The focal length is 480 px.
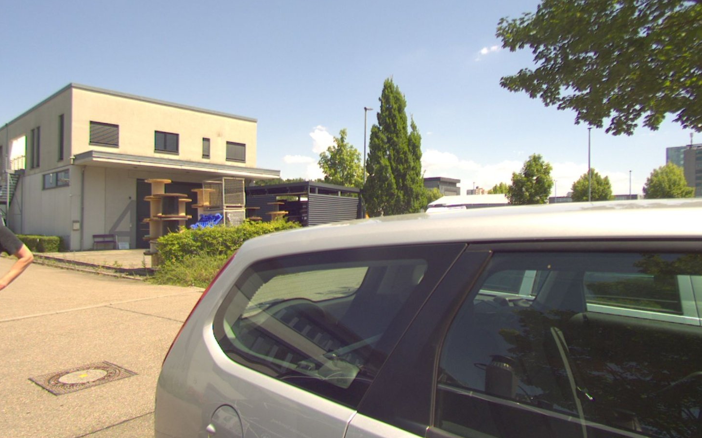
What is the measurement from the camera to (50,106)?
1133 inches

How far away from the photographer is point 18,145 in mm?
36791

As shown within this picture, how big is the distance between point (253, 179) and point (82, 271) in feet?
55.8

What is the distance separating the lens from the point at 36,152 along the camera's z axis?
31.1 metres

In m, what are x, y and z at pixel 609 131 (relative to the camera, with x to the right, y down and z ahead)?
(5.48, -1.82, 10.66)

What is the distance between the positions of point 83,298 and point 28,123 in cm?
2919

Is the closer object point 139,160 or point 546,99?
point 546,99

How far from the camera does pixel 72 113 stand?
85.2ft

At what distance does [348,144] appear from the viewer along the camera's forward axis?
35.5 meters

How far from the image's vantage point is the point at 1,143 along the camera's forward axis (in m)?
38.3

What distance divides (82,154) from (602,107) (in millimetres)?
24328

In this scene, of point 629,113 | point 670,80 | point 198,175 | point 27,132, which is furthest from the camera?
point 27,132

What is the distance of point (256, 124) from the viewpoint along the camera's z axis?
3513cm

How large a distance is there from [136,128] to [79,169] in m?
4.09

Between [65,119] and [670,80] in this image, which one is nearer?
[670,80]

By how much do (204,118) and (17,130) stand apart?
49.4ft

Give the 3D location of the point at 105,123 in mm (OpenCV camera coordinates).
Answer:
(-14252, -5348, 27283)

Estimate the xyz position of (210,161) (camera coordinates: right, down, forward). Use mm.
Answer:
(-9537, -3770, 32351)

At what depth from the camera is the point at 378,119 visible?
2790 cm

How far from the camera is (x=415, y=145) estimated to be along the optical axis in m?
26.9

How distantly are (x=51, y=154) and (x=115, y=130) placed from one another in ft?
14.8

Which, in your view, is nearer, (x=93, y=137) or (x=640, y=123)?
(x=640, y=123)

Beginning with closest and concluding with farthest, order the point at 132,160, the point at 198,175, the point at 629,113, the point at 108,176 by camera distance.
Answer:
the point at 629,113 → the point at 132,160 → the point at 108,176 → the point at 198,175
